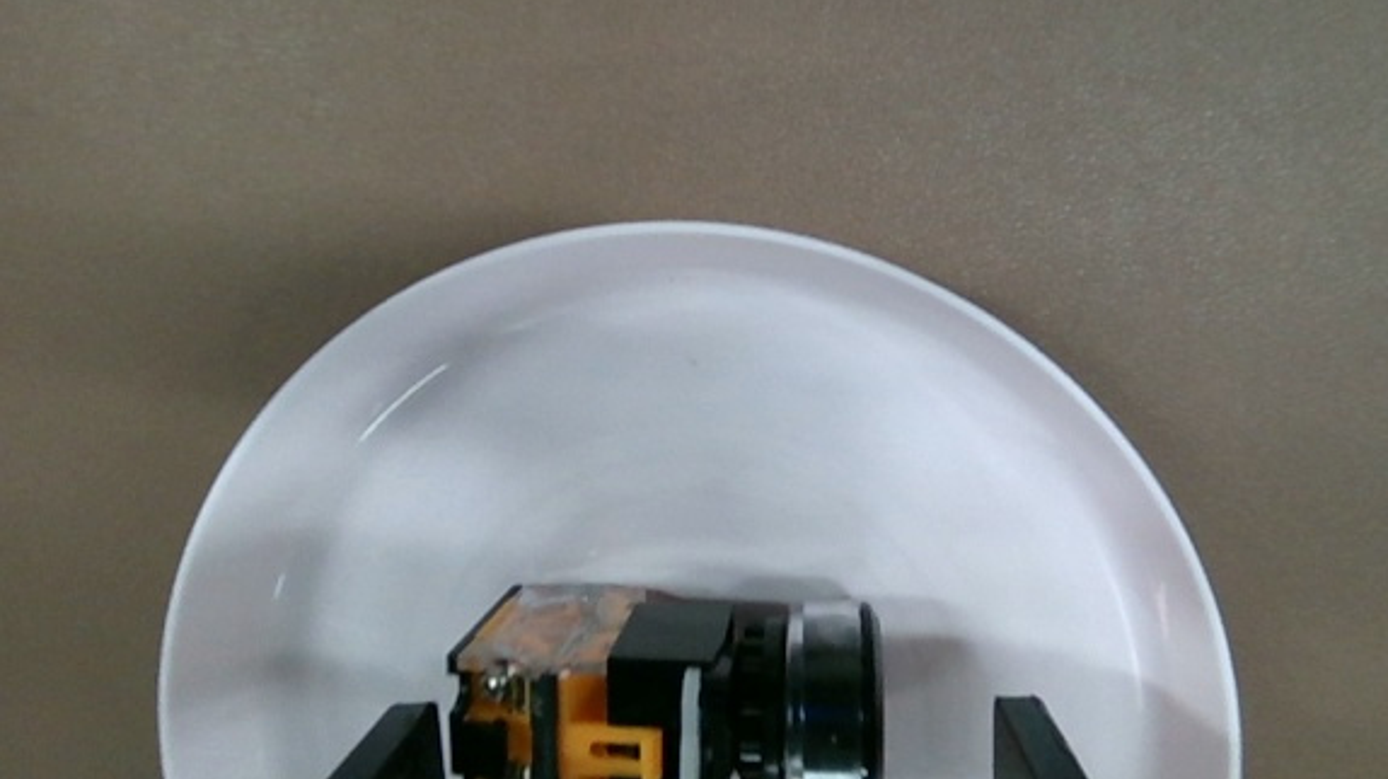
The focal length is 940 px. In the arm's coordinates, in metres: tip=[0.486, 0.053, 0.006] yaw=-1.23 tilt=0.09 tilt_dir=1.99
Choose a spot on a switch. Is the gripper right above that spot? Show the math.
Switch: at (654, 724)
Spot straight below the gripper: (717, 717)
Error right in the image ~ -0.005 m
Error up in the image ~ 0.012 m
Image right, in the arm's axes = (cos(yaw), sin(yaw)) = (cos(-1.23), sin(-1.23)) = (0.334, -0.942)
Image up, in the arm's axes = (-sin(yaw), cos(yaw)) = (0.942, 0.334)
Move = error right * image right + error up * image up = -0.005 * (0.334, -0.942) + 0.012 * (0.942, 0.334) = (0.010, 0.009) m
Goal = tip + move = (0.486, 0.053) + (0.010, 0.009) = (0.496, 0.062) m
Distance to move = sqrt(0.010**2 + 0.009**2) = 0.013 m
Lined up (within 0.02 m)? 0.013 < 0.02, so yes
